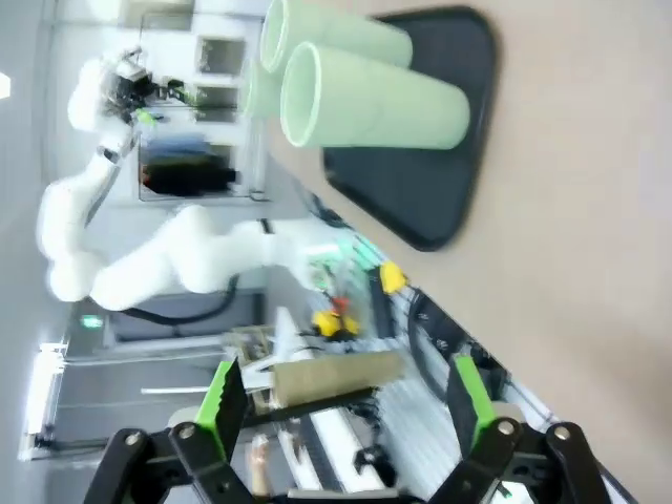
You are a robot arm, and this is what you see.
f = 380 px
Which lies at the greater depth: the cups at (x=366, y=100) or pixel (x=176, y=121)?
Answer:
My answer is pixel (x=176, y=121).
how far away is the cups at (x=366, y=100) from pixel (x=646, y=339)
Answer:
Best guess: 0.27 m.
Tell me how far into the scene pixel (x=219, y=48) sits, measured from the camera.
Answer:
Close to 3.45 m.
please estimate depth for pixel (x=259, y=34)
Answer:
It's 3.53 m away.
